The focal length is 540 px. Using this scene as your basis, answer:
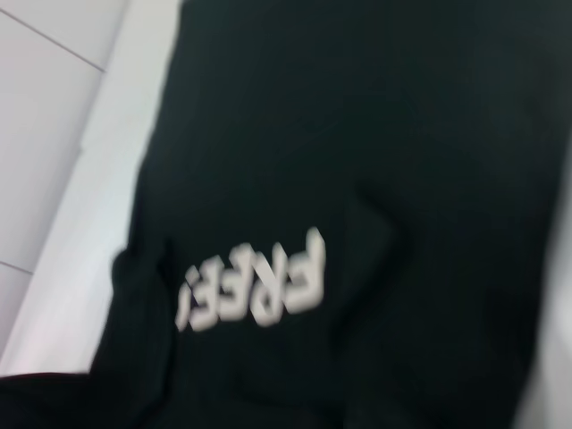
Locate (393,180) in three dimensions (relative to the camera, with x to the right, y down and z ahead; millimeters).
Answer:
(64, -22, 338)

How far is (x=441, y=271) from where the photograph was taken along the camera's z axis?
283mm

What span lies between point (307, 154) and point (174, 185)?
0.218m

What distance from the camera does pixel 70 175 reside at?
0.993 m

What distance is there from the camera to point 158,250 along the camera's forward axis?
1.811 ft

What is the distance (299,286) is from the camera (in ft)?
1.222

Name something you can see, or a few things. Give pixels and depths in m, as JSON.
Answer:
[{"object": "lettering", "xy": [254, 281], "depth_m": 0.416}]

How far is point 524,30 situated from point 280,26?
11.19 inches

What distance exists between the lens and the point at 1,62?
36.73 inches

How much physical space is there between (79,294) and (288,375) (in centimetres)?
42.2

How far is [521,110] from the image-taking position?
28.5 centimetres

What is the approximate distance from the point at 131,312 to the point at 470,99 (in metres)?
0.385

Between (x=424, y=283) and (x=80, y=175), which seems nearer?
(x=424, y=283)

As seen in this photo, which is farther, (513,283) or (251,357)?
(251,357)

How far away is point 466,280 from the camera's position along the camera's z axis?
271mm

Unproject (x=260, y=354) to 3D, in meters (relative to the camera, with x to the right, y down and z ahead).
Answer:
(-0.022, 0.096, 0.377)

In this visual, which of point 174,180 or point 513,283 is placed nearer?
point 513,283

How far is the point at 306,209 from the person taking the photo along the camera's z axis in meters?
0.398
